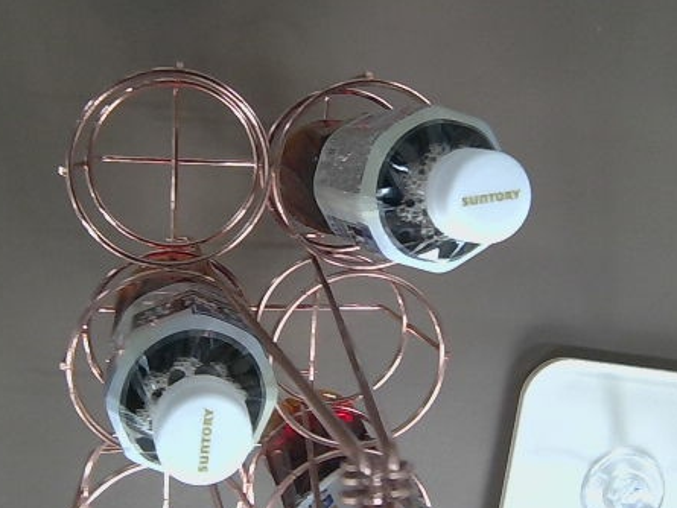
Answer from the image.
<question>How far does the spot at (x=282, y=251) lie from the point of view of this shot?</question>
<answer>About 0.470 m.</answer>
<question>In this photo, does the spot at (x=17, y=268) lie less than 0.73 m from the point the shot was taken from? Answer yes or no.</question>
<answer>Yes.</answer>
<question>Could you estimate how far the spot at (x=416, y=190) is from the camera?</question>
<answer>About 0.262 m.</answer>
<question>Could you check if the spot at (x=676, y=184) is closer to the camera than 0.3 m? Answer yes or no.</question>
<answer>No.</answer>
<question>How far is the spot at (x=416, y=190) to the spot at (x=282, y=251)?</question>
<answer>About 0.219 m.</answer>
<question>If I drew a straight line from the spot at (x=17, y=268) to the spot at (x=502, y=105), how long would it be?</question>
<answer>About 0.339 m.</answer>
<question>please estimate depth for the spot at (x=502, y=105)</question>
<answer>About 0.496 m.</answer>
